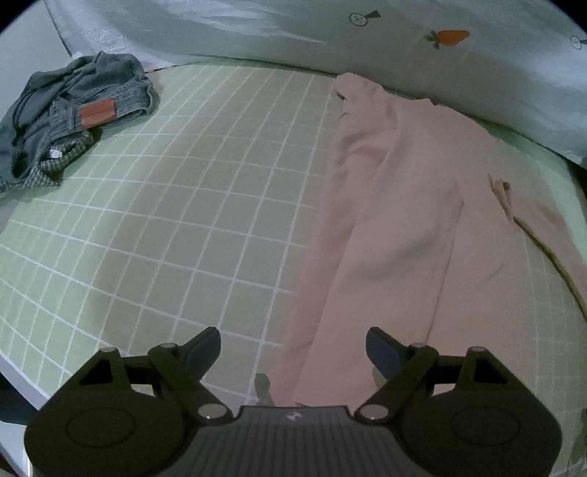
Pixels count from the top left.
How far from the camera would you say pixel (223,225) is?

Its depth is about 244mm.

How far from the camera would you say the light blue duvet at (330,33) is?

Its depth is about 336mm.

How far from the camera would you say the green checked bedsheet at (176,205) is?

Its depth is about 254mm.

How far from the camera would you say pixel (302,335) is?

Its depth is about 195mm.

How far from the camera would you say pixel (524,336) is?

Its depth is about 199mm.

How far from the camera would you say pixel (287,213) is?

Its depth is about 253mm.

